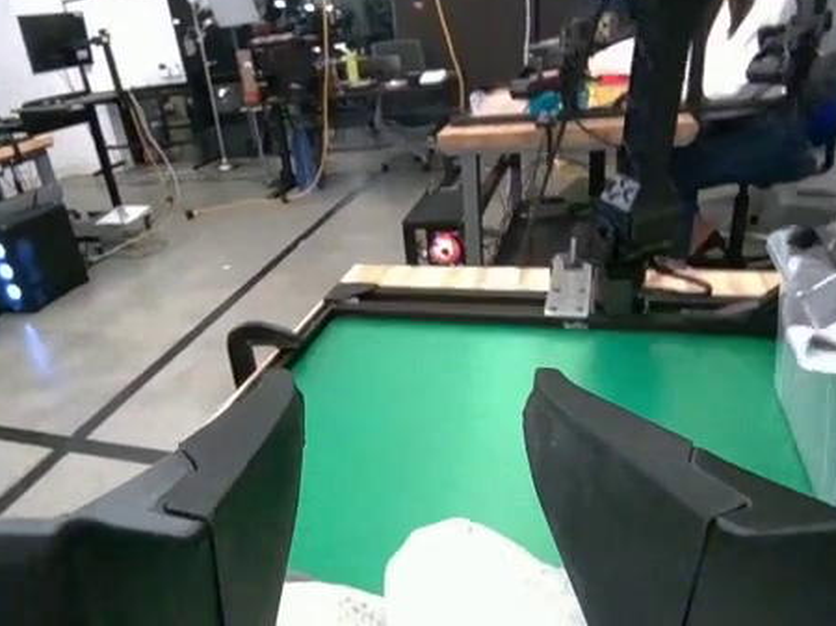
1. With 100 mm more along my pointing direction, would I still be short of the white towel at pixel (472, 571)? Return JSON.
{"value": true}
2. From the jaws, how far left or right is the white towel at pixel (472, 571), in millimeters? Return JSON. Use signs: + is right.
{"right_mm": 57}
